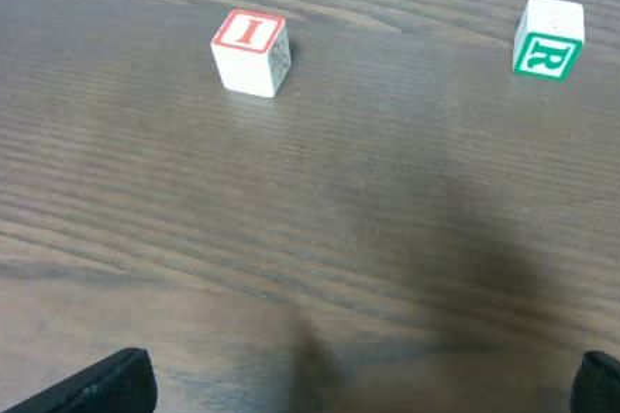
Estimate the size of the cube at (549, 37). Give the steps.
Actual size ≈ 4.1 cm
Endpoints: (543, 78), (555, 0)
Size in pixels = √((555 − 543)² + (78 − 0)²) = 79 px
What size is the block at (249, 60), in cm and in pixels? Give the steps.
Actual size ≈ 4.1 cm
Endpoints: (243, 92), (259, 13)
Size in pixels = √((259 − 243)² + (92 − 13)²) = 81 px
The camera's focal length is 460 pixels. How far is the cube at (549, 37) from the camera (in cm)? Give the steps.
Depth = focal length × actual size / size in pixels = 460 × 4.1 / 79 = 23.9 cm
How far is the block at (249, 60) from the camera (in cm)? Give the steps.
Depth = focal length × actual size / size in pixels = 460 × 4.1 / 81 = 23.3 cm
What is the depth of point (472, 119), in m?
0.246
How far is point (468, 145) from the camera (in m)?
0.237
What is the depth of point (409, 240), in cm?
20.8
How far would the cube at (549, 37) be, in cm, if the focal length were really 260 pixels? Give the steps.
Depth = focal length × actual size / size in pixels = 260 × 4.1 / 79 = 13.5 cm
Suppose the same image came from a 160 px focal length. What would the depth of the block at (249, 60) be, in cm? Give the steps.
Depth = focal length × actual size / size in pixels = 160 × 4.1 / 81 = 8.1 cm
